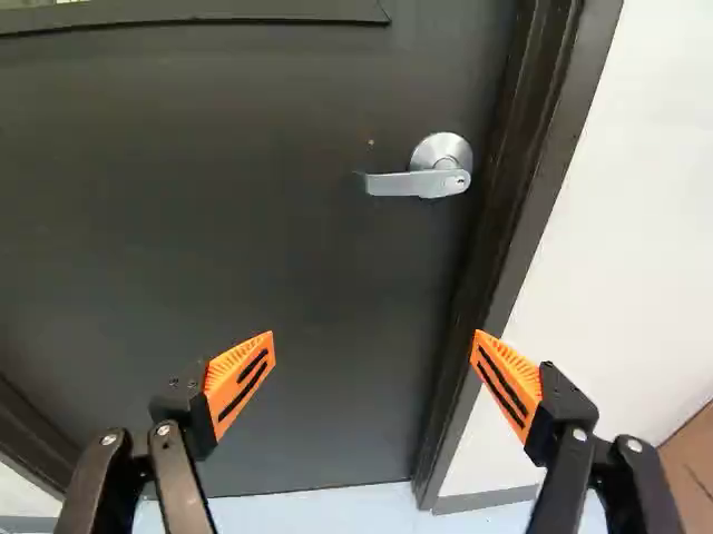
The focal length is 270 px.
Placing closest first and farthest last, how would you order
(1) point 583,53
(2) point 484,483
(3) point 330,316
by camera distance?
1. (1) point 583,53
2. (3) point 330,316
3. (2) point 484,483

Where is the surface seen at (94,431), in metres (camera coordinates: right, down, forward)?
(-0.657, 0.371, 0.619)

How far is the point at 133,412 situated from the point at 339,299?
0.563m

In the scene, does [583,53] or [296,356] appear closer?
[583,53]

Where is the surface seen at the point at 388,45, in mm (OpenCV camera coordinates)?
(24, -258, 291)

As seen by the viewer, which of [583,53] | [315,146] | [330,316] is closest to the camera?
[583,53]

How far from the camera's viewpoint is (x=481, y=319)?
41.8 centimetres

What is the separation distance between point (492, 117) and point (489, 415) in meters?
0.604

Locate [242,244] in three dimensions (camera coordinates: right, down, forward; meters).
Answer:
(-0.187, -0.051, 0.401)

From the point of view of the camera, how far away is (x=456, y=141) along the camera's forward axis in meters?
0.344

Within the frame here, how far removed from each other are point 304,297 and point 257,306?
0.275ft

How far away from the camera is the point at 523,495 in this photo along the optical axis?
2.822 feet

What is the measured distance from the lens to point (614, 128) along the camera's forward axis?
0.992 ft

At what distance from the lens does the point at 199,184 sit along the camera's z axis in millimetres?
350

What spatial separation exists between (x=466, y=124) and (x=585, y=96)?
12.3 cm

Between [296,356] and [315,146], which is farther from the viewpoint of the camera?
[296,356]

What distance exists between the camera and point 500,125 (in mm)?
326

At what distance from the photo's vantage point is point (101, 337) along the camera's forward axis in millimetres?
470

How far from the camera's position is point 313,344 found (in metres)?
0.527

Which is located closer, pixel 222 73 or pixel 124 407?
pixel 222 73

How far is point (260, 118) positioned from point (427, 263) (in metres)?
0.312

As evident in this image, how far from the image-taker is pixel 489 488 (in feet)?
2.696

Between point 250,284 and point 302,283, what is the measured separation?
0.085 metres
